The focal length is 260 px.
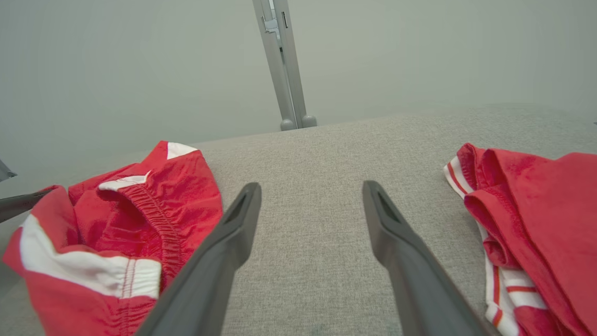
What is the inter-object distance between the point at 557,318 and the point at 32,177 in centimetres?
66.7

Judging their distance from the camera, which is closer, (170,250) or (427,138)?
(170,250)

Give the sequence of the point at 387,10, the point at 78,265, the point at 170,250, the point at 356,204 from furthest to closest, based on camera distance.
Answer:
the point at 387,10 → the point at 356,204 → the point at 170,250 → the point at 78,265

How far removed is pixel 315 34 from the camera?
537 mm

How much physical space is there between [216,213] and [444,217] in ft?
0.660

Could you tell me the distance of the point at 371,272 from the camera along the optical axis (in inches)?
7.23

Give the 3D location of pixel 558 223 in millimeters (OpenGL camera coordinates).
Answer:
(170, -36, -159)

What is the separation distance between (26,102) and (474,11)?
108.1 cm

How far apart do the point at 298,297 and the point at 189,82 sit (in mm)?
572

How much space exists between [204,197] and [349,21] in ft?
1.530

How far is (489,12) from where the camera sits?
0.494 meters

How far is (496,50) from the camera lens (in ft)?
1.742

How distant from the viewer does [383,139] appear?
32.6 cm

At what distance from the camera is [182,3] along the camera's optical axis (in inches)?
20.13

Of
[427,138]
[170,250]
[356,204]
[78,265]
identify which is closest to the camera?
[78,265]

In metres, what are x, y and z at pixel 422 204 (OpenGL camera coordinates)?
(0.109, -0.033, -0.225)

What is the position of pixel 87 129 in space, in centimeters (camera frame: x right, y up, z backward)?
(-56.8, 10.4, -68.2)

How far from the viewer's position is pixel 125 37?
55.0 cm

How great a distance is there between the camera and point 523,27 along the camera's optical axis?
0.503 metres

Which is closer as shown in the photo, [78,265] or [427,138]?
[78,265]

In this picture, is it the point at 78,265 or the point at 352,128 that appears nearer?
the point at 78,265

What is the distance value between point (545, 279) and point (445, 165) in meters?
0.123

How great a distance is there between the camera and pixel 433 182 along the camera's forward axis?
0.247 metres
